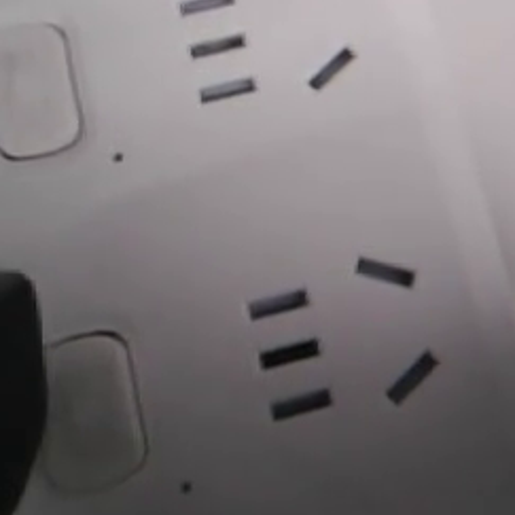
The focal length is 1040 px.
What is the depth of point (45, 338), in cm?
13.6
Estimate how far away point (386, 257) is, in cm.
14.1
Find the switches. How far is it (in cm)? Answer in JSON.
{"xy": [92, 412], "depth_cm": 13.3}
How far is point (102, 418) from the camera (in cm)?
13.3
